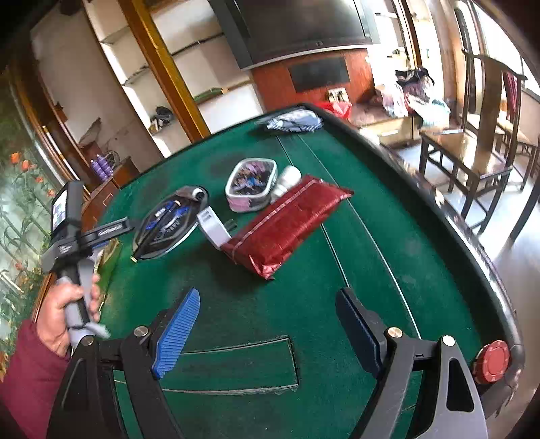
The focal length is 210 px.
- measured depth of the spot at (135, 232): 0.40 meters
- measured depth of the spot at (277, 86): 1.34 meters
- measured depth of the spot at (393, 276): 0.17 meters
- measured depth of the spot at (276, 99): 1.41 meters
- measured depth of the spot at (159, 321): 0.08 meters
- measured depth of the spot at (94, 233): 0.20 meters
